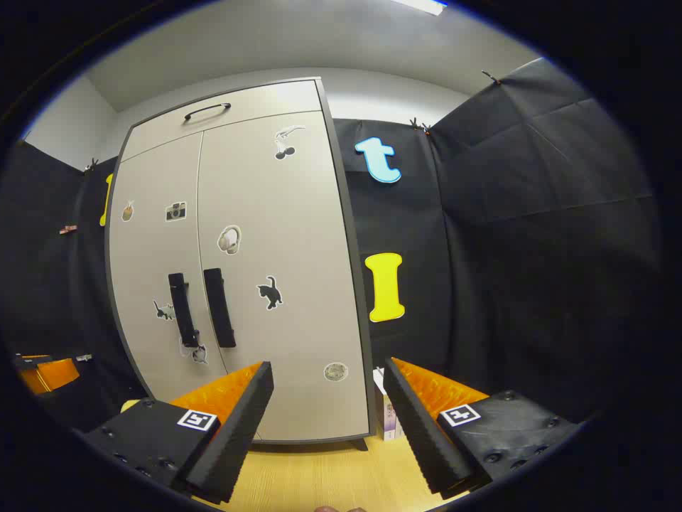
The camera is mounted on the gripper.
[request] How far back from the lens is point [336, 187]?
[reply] 35 centimeters
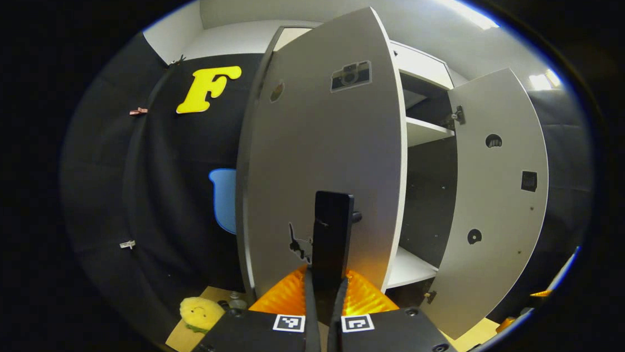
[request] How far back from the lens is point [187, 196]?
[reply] 57 centimeters
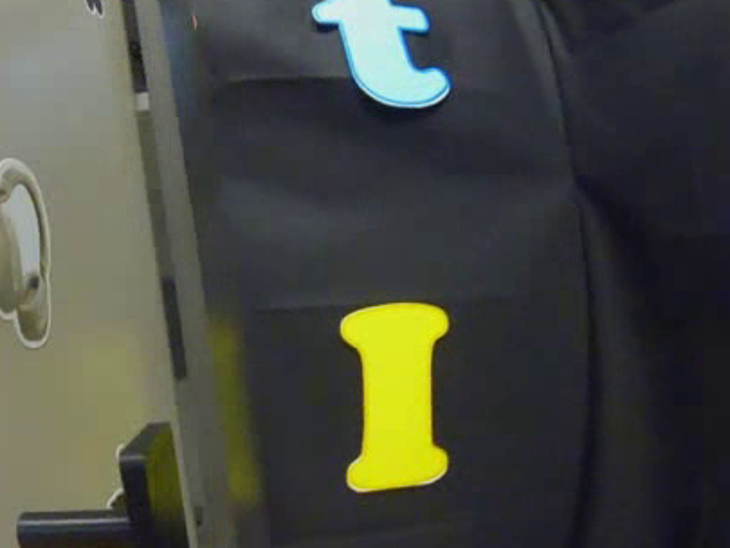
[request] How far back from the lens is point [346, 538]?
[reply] 73 centimeters
